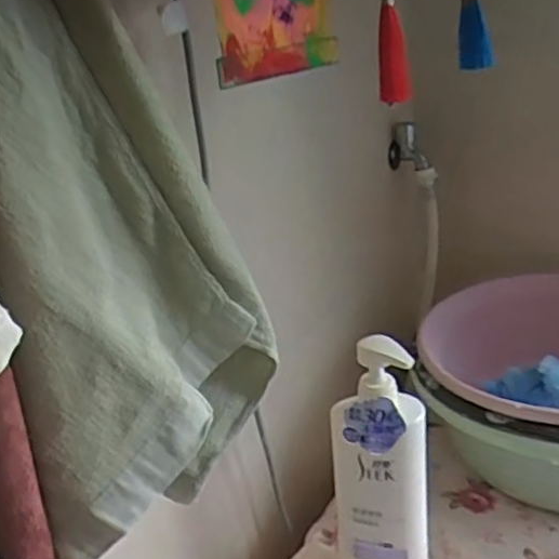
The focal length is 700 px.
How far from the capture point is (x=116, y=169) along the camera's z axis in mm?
483

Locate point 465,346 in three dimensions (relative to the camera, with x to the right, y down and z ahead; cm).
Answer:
(26.7, 9.5, 101.4)

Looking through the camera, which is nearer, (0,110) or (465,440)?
(0,110)

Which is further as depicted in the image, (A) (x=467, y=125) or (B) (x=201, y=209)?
(A) (x=467, y=125)

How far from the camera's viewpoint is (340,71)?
877 mm

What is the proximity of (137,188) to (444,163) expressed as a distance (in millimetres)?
816

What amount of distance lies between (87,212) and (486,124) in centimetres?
77.7

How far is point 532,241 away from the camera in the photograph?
1462 mm

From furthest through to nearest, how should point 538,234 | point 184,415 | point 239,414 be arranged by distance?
1. point 538,234
2. point 239,414
3. point 184,415

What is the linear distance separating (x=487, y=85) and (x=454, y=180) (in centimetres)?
30.7

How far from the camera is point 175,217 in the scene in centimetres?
49.9

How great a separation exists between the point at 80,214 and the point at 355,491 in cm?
37.8

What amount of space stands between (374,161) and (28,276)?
27.18 inches

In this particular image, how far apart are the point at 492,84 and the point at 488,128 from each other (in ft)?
0.481

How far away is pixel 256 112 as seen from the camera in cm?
78.1

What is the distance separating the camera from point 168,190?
19.36 inches

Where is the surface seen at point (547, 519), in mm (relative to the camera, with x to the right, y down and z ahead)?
(296, 263, 792)

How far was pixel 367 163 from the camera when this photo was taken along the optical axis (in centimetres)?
103.2

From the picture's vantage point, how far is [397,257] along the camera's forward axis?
3.688ft

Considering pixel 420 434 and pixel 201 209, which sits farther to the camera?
pixel 420 434

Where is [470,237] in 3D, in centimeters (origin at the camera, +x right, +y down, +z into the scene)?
(38.8, -8.6, 141.7)

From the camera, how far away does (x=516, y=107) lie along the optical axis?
3.364ft

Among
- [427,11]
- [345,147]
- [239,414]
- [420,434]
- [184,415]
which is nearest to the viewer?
[184,415]
